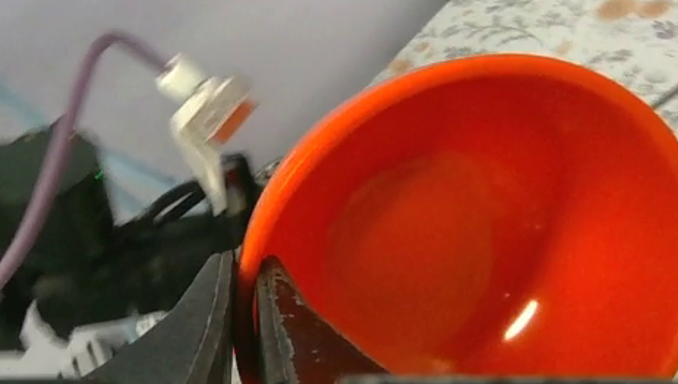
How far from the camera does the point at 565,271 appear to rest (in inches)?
7.36

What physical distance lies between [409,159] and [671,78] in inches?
20.96

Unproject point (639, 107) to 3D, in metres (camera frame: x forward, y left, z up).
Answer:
(0.148, -0.065, 0.018)

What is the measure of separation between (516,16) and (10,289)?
66.7cm

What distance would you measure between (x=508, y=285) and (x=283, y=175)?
0.094 meters

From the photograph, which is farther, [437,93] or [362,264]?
[362,264]

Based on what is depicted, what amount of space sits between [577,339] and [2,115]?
0.690m

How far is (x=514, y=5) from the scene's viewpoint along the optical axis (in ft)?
2.669

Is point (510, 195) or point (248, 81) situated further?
point (248, 81)

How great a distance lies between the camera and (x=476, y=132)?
173 millimetres

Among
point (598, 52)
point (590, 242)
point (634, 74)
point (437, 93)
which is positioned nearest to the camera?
point (437, 93)

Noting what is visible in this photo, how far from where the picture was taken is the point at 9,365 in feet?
2.644

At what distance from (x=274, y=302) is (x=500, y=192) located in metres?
0.098

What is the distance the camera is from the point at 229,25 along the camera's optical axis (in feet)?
2.612

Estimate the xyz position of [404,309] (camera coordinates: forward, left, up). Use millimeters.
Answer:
(189, -18, -34)

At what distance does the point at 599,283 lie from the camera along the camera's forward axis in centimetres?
18.0

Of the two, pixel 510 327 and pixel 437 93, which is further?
pixel 510 327

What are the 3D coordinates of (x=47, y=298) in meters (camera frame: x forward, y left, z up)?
(0.327, 0.159, -0.058)

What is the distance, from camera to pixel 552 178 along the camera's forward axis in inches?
7.01

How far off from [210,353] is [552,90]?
10.2cm

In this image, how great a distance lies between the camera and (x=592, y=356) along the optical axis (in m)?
0.180

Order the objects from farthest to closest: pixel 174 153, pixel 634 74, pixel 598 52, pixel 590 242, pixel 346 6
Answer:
pixel 346 6 > pixel 174 153 > pixel 598 52 > pixel 634 74 > pixel 590 242

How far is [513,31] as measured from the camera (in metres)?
0.784
